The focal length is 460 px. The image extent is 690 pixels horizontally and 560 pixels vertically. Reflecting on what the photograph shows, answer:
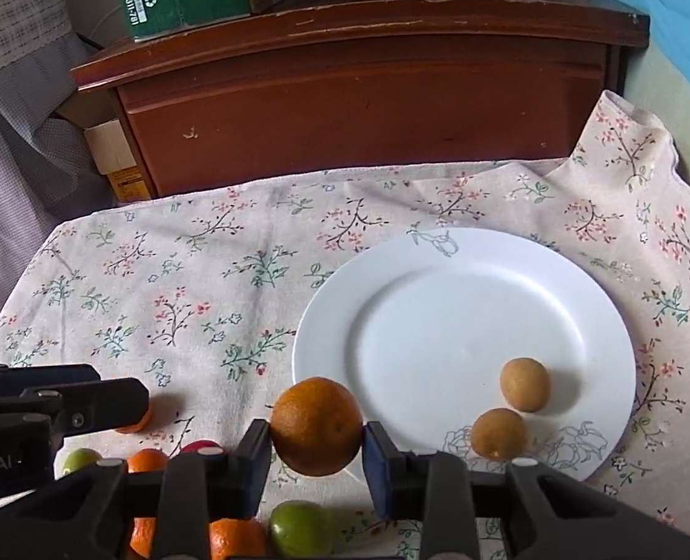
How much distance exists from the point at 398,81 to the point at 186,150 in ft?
0.675

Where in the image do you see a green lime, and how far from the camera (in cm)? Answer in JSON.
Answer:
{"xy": [301, 528], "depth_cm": 18.3}

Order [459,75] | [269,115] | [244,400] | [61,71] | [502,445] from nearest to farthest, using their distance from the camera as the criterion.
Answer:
[502,445] < [244,400] < [459,75] < [269,115] < [61,71]

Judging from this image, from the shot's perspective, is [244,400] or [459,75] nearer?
[244,400]

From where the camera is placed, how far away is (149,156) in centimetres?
41.8

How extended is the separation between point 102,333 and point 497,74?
38.0cm

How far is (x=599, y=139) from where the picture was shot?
321 mm

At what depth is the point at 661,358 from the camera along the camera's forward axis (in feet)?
0.808

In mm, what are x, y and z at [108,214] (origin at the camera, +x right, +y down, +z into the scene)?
(-245, -73, 436)

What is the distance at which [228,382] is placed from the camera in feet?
0.903

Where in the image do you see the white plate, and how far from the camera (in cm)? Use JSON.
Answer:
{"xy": [463, 314], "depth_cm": 28.9}

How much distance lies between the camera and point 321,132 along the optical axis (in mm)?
395

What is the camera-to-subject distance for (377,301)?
303 mm

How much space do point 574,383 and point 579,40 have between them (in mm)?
271

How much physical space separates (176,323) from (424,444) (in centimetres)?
19.8

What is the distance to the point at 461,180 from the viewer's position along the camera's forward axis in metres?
0.405

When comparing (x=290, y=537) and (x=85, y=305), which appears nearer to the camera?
(x=290, y=537)

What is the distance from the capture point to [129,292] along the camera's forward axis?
358 mm

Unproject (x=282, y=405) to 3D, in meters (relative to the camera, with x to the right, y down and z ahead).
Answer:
(-0.019, 0.038, 0.137)
